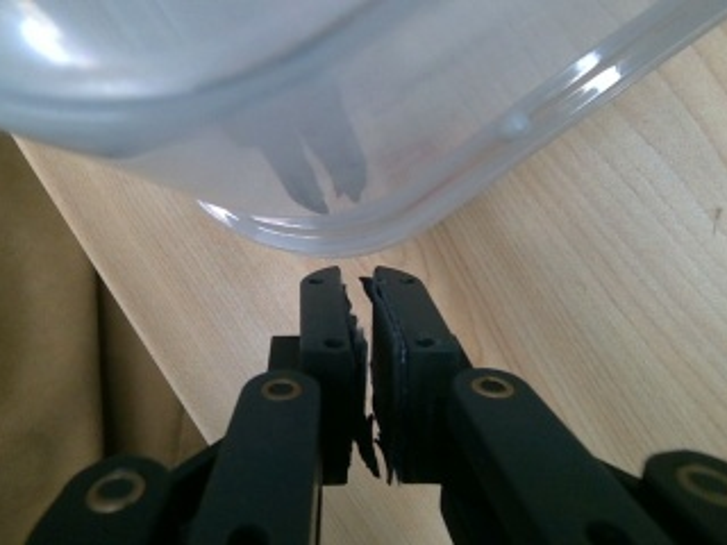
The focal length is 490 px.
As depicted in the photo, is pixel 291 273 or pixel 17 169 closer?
pixel 291 273

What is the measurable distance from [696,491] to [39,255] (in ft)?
0.86

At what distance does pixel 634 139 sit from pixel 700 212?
36mm

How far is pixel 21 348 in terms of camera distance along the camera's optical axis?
213 millimetres

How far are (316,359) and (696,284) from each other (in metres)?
0.17

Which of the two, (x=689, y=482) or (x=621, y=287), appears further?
(x=621, y=287)

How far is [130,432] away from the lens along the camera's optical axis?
248 mm

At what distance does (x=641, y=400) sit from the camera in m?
0.20

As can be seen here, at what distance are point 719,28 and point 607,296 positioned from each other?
0.341 feet

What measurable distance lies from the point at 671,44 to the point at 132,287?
0.24 meters

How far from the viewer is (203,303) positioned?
0.686 feet

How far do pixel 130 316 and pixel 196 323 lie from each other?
0.105 ft

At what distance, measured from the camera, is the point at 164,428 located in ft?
0.81

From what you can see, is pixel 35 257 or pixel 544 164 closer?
pixel 544 164

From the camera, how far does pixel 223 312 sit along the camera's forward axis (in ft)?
0.68

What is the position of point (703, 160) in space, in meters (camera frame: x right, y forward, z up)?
(0.124, 0.193, 0.041)

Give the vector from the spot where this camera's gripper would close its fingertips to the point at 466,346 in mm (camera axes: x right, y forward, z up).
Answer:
(42, 87, -21)

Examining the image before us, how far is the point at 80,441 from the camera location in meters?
0.23

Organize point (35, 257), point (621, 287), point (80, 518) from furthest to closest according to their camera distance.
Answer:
point (35, 257), point (621, 287), point (80, 518)

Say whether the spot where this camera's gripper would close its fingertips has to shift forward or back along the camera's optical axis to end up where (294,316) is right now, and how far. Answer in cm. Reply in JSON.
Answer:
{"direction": "forward", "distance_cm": 9.2}

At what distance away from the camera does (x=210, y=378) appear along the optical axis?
0.689ft

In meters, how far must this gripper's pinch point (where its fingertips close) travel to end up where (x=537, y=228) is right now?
0.11

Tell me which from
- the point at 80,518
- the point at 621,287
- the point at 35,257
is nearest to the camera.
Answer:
the point at 80,518

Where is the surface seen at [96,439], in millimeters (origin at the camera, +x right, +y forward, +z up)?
(-133, 232, -83)

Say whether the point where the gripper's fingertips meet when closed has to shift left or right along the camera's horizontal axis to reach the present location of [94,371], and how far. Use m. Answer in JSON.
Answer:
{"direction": "left", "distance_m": 0.132}

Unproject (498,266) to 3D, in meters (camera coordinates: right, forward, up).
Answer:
(0.052, 0.198, 0.002)

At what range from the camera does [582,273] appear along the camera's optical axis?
196mm
